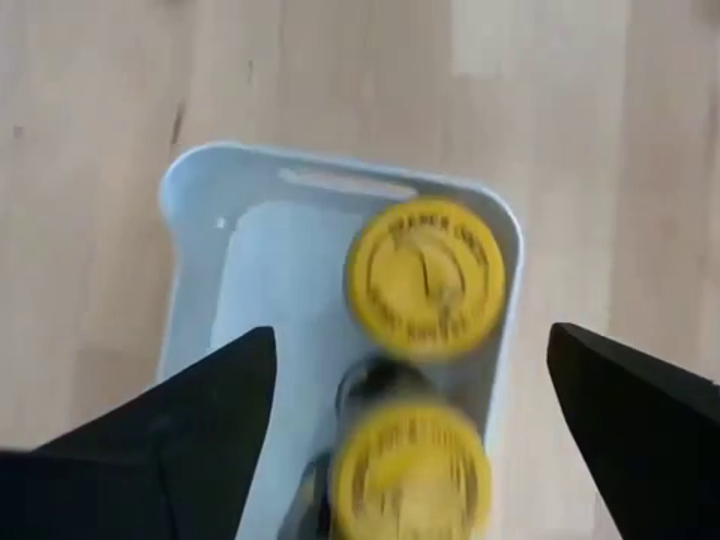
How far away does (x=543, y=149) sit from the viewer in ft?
0.842

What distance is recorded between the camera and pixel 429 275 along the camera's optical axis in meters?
0.142

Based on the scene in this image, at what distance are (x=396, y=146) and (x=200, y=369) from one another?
0.200 meters

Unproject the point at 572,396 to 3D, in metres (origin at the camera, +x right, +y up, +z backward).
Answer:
(0.042, -0.025, -0.096)

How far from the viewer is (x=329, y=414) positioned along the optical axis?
25.0 centimetres

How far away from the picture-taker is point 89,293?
0.262 metres

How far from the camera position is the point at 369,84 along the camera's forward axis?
0.261m

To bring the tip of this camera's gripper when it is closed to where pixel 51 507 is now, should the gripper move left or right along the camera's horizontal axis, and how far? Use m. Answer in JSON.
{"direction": "left", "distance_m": 0.037}

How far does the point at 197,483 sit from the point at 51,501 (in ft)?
0.096

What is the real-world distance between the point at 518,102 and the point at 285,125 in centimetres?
12.4

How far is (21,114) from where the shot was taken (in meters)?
0.267

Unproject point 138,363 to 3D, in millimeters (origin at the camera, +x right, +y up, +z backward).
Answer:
(-118, -50, -259)

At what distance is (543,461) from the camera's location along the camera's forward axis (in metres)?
0.251

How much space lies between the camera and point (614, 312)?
25.2 centimetres

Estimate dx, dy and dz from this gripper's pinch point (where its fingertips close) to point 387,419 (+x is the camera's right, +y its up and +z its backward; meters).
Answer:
(-0.003, -0.026, -0.035)

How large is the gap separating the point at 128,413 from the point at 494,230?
141mm

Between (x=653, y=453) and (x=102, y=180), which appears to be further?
(x=102, y=180)

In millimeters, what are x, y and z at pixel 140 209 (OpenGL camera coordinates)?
(-118, 33, -262)

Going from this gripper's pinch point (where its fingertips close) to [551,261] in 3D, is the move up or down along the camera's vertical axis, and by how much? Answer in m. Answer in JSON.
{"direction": "up", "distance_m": 0.023}

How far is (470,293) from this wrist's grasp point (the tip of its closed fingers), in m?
0.041

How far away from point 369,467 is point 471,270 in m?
0.064

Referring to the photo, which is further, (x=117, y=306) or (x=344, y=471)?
(x=117, y=306)

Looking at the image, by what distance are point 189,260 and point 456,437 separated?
0.454 feet

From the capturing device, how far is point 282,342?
9.98 inches

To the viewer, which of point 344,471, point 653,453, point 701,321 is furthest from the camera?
point 701,321

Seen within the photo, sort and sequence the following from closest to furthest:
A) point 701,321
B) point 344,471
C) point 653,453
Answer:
point 653,453 < point 344,471 < point 701,321

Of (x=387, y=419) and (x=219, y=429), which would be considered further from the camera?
(x=387, y=419)
